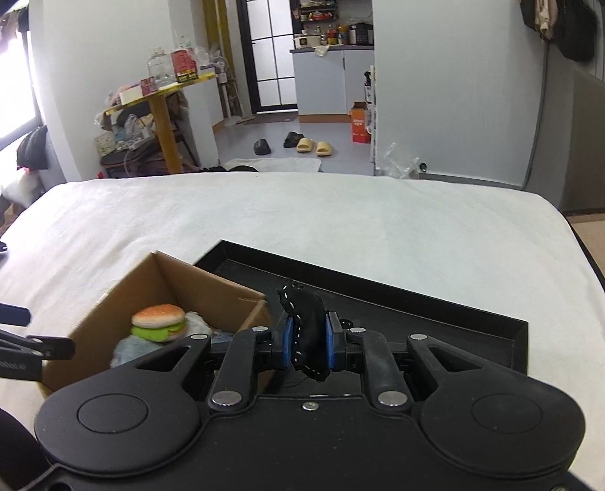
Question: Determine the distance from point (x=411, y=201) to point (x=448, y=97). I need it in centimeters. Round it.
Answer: 98 cm

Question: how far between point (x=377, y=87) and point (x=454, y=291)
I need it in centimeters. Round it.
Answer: 117 cm

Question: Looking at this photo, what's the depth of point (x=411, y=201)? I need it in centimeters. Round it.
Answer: 46 cm

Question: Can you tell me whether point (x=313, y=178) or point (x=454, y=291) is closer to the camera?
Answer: point (x=454, y=291)

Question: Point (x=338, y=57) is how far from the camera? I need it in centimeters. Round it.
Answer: 194 cm

